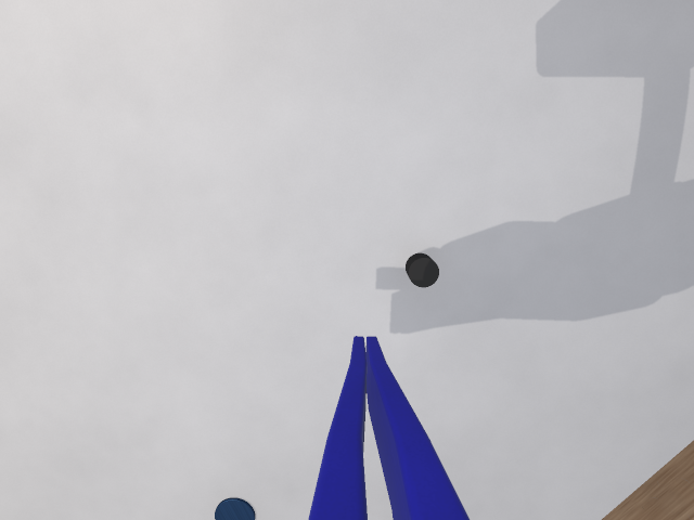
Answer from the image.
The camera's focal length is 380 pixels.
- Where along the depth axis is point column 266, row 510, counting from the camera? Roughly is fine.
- 240 millimeters
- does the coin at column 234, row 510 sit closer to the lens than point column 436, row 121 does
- No
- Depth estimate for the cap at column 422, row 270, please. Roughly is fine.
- 193 millimeters
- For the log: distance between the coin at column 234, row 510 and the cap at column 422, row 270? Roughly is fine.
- 194 millimeters
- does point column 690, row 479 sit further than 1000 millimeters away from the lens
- No
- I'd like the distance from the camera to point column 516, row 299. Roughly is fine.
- 209 millimeters
